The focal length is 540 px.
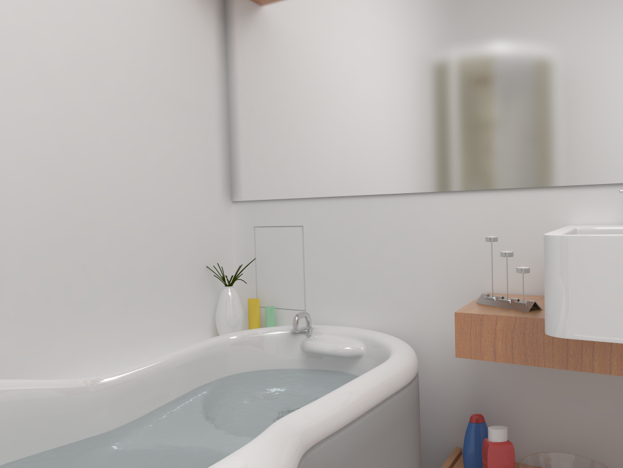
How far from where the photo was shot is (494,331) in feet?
4.57

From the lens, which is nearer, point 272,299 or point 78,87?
point 78,87

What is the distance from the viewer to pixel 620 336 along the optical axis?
108cm

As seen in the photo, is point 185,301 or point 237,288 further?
point 237,288

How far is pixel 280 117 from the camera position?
2118 mm

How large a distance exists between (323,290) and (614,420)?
102cm

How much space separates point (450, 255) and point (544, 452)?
650 millimetres

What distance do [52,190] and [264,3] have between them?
1118 mm

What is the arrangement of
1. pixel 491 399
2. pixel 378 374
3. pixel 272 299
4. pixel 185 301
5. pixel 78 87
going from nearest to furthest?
pixel 378 374 → pixel 78 87 → pixel 491 399 → pixel 185 301 → pixel 272 299

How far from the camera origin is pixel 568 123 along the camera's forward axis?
1595 mm

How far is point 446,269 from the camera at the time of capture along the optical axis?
182 cm

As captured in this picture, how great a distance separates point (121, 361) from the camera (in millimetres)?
1775

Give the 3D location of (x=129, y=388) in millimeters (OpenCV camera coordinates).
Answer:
(-498, 422, 1476)

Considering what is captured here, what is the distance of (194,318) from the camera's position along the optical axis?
6.79 feet

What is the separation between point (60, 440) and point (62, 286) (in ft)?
1.50

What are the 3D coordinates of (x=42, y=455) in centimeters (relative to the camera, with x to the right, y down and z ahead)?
(-64, 52, 128)

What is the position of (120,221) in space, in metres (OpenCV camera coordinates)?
(-0.63, -0.04, 1.77)

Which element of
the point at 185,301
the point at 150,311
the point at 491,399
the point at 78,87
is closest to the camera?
the point at 78,87

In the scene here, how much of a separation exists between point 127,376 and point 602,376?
1.37 metres

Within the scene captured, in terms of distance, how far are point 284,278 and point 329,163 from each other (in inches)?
19.6

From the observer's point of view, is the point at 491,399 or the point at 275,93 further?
the point at 275,93

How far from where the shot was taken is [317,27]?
201 cm

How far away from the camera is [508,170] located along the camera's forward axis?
1.69 meters
